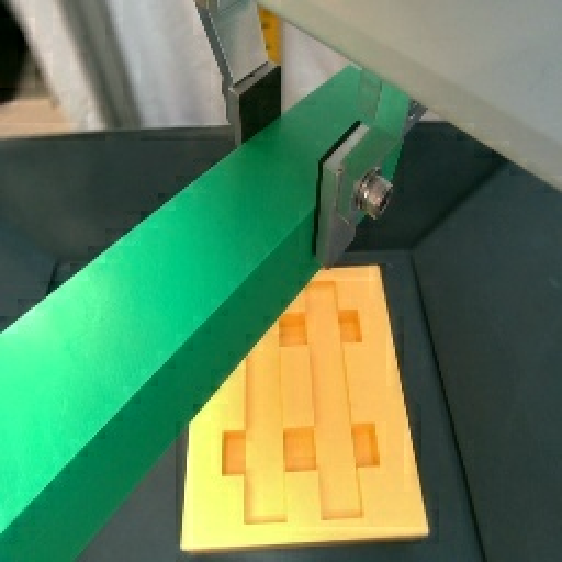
Please tell me the depth of point (431, 358) as seen from the camera. In centimetres, please.
Answer:
Approximately 44.3 cm.
Please tell me the depth of point (317, 468) as seen from the camera. In centimetres, please.
Answer:
Approximately 34.7 cm.
Please tell me the depth of point (260, 132) as seen from the camera. In centimetres, please.
Answer:
Approximately 15.1 cm.
Please tell me the depth of point (231, 161) as seen from the camera. In centimetres, please.
Answer:
Approximately 14.0 cm.
Please tell me the depth of point (492, 484) as seen from the camera. In centimetres, please.
Answer:
Approximately 35.4 cm.
